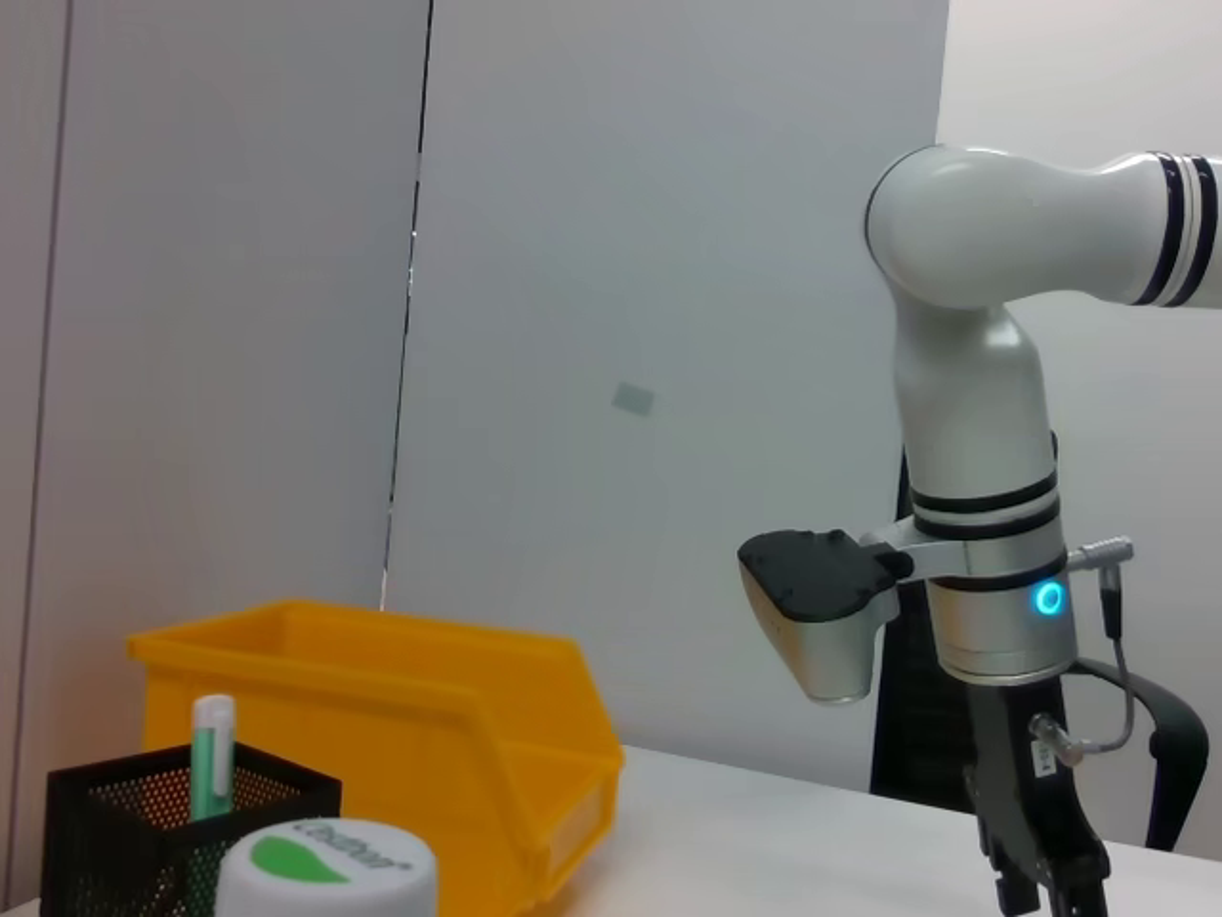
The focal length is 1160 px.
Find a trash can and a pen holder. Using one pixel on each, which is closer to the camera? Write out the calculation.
Trash can: pixel (384, 709), depth ~ 52.4 cm
Pen holder: pixel (134, 824), depth ~ 36.2 cm
Comparison: 36.2 < 52.4
Closer to the camera: pen holder
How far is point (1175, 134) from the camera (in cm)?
233.6
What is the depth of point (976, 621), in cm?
52.4
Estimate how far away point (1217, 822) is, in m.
2.528
